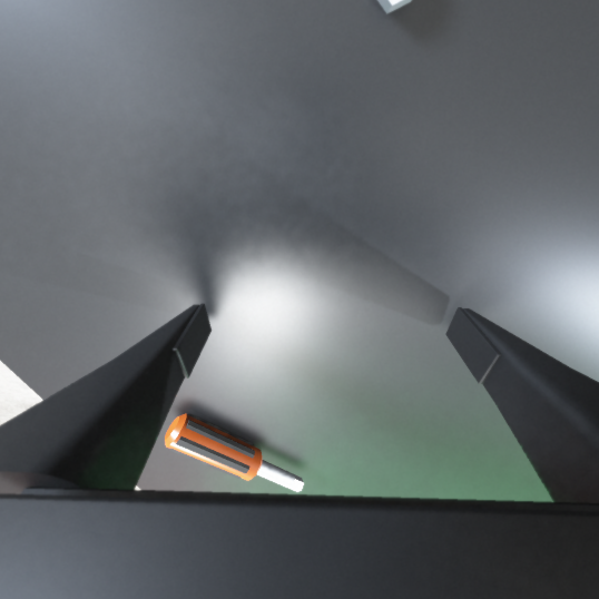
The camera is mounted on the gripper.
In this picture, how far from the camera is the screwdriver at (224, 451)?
The scene depth at the screwdriver at (224, 451) is 15.8 centimeters.

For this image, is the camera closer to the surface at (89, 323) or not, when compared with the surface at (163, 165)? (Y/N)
N

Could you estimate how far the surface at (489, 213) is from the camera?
In camera coordinates, the surface at (489, 213) has a depth of 8.4 centimeters.

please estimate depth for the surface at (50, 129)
The distance from the camera to the surface at (50, 129) is 7.6 centimeters.

